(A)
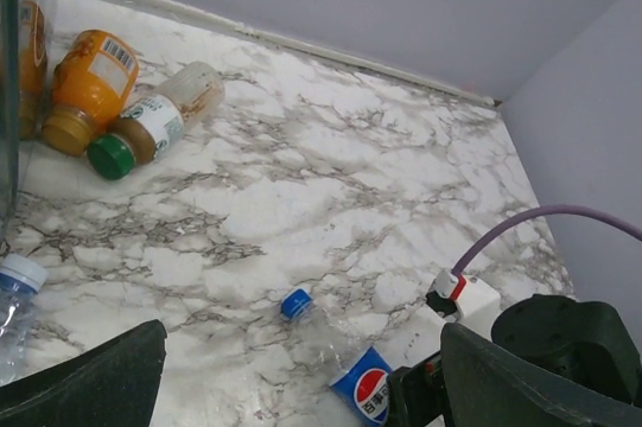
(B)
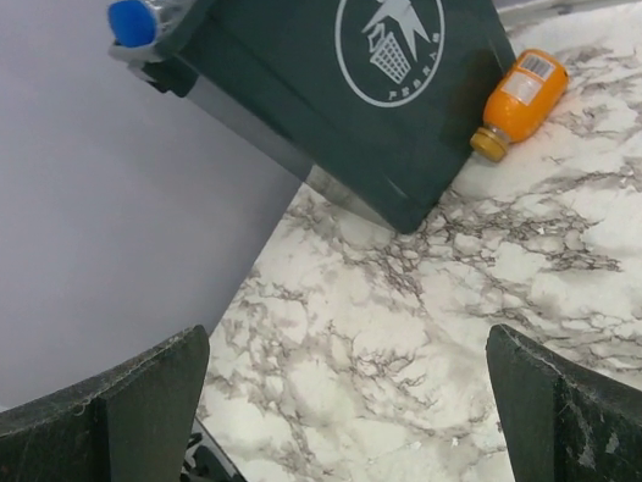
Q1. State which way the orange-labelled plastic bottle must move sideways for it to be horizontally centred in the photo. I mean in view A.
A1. right

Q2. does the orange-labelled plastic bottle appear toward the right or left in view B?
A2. right

